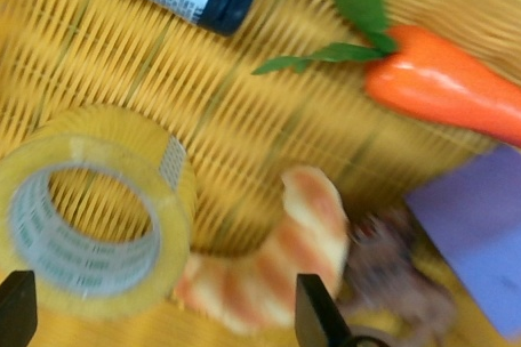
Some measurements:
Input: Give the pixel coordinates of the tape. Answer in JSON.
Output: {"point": [91, 230]}
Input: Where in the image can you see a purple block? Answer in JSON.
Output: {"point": [505, 234]}
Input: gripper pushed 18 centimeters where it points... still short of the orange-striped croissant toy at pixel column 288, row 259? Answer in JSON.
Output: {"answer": false}
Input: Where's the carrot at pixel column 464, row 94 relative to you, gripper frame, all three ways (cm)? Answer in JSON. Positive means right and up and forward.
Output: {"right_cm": 13.9, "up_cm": 6.8, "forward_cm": 5.4}
